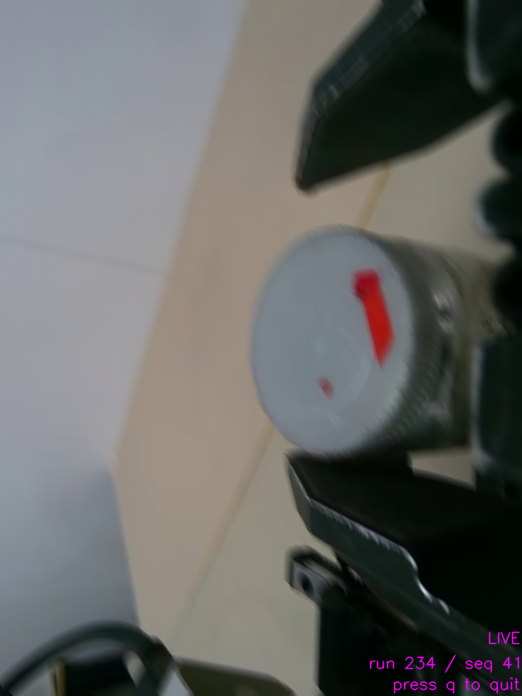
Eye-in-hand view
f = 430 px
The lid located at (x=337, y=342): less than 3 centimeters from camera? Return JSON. {"value": false}
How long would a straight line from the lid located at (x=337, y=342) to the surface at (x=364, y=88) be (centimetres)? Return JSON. {"value_cm": 4.1}
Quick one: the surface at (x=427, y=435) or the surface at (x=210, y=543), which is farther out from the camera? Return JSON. {"value": "surface at (x=210, y=543)"}
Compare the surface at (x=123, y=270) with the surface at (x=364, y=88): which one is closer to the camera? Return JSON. {"value": "surface at (x=364, y=88)"}
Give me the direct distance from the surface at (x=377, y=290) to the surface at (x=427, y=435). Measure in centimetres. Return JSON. {"value_cm": 2.8}
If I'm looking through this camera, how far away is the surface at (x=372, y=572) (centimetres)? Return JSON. {"value_cm": 6.1}
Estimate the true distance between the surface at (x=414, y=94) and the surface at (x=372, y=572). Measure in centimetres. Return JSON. {"value_cm": 7.4}
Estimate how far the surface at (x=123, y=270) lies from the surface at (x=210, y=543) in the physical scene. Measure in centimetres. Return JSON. {"value_cm": 42.5}
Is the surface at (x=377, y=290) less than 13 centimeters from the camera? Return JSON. {"value": true}
